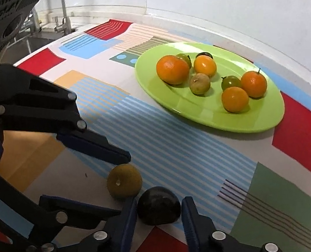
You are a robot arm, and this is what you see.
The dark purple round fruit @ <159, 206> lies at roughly 10.5 cm from the camera.
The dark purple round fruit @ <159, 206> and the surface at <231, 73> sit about 24.3 cm from each other.
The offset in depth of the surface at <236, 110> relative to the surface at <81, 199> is 6.1 cm.
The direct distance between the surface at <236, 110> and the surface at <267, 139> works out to 5.3 cm.
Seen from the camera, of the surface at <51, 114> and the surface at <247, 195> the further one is the surface at <247, 195>.
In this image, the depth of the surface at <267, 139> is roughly 18.3 cm.
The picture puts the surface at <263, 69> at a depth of 28.0 cm.
